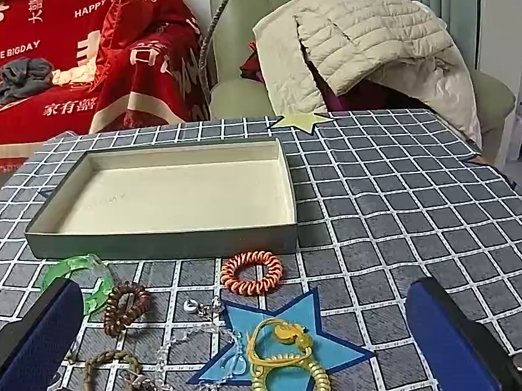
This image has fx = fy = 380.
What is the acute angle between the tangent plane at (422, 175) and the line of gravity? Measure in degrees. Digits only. 90
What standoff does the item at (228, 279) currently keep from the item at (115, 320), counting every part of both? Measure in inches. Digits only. 2.6
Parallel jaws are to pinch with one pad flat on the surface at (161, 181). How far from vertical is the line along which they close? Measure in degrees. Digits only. 1
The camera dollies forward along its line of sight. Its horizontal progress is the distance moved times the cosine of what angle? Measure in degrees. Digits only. 32
